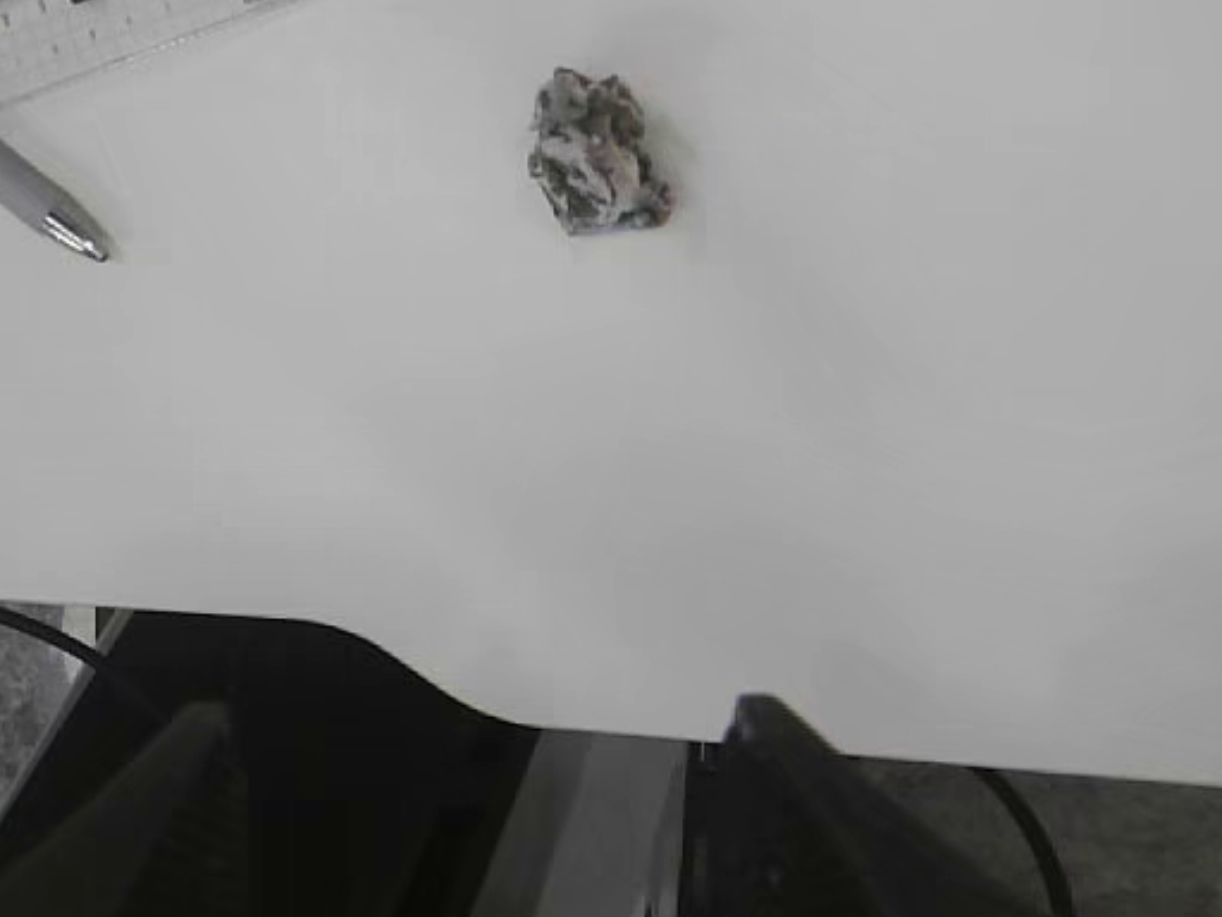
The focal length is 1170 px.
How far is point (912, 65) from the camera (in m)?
0.253
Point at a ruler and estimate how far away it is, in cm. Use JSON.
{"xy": [1, 46], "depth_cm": 29.1}
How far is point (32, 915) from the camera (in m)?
0.079
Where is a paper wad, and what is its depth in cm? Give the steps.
Position in the image: (600, 151)
Edge pixels: (531, 175), (646, 133)
Size in the image = sqrt((646 - 531)^2 + (175 - 133)^2) = 122 px
Actual size ≈ 2.7 cm
Distance = focal length * actual size / size in the image = 1170 * 2.7 / 122 = 25.9 cm
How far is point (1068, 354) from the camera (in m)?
0.258
